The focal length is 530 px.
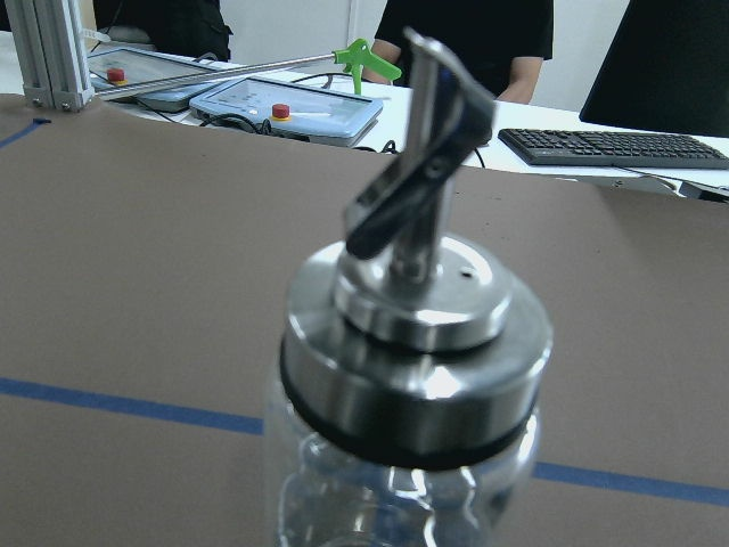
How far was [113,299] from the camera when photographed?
344mm

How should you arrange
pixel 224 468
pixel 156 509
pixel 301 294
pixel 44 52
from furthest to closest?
pixel 44 52 > pixel 224 468 > pixel 156 509 > pixel 301 294

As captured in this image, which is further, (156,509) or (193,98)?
(193,98)

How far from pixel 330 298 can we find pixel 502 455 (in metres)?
0.043

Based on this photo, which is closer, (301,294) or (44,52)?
(301,294)

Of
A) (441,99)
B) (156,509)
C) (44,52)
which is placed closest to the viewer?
(441,99)

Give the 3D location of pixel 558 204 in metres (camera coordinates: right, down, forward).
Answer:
(0.200, -0.070, 0.545)

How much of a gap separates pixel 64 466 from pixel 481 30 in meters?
1.536

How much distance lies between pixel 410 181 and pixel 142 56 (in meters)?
1.191

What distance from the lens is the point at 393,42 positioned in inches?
61.25

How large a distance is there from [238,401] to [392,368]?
0.219 metres

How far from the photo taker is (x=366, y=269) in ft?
0.316

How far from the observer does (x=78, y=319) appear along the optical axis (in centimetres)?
32.4

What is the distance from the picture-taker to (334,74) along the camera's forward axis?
119.0cm

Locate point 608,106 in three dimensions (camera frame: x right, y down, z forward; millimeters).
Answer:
(302, -206, 655)

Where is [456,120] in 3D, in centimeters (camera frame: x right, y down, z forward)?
(1.3, -2.2, 7.8)

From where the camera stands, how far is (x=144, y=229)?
417 mm

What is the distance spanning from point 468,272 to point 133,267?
0.331m

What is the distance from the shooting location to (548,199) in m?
0.550

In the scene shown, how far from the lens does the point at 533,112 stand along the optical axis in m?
1.164

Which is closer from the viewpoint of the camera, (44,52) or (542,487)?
(542,487)

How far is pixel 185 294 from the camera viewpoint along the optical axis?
356 mm

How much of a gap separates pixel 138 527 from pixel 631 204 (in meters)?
0.545
